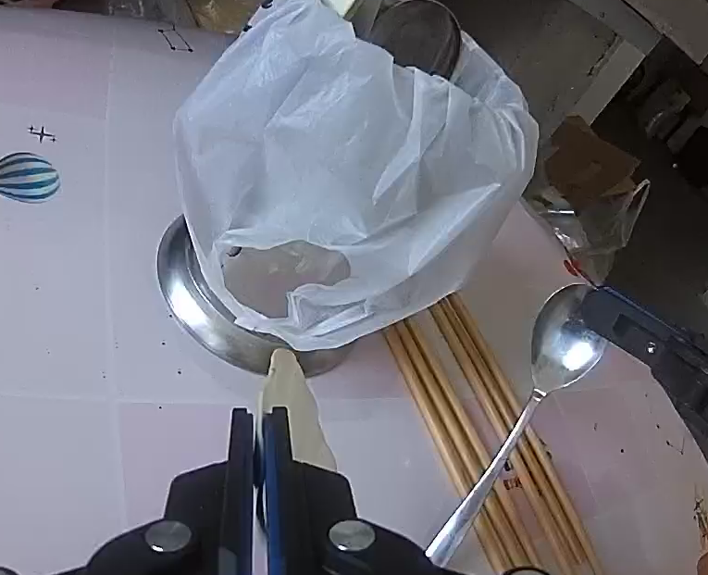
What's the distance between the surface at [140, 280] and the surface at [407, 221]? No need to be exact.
approx 15 cm
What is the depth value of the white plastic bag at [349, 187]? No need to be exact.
The depth is 18 cm.
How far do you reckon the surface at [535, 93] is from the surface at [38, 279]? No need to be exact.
About 59 cm, straight-line.
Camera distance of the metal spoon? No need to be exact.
Roughly 27 cm.
